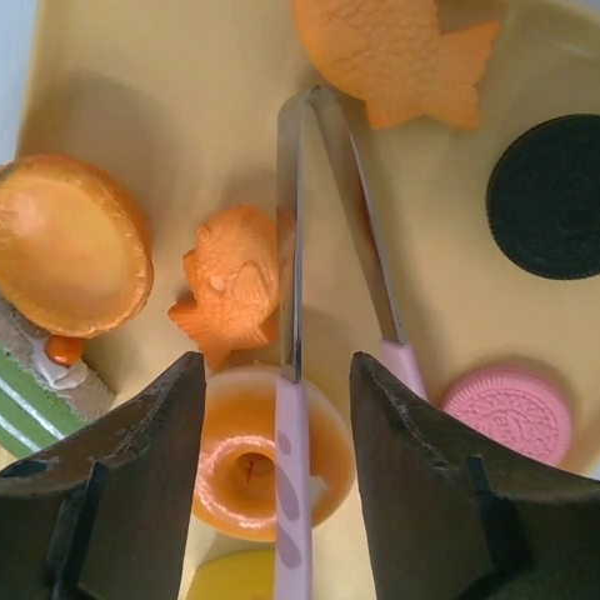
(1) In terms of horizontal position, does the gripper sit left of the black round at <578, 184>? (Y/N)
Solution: Y
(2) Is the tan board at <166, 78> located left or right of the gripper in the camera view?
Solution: left
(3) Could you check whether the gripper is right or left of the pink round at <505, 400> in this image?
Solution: left
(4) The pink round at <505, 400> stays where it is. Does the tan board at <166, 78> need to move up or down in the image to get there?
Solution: down
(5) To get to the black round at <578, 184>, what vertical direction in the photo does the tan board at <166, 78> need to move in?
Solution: down
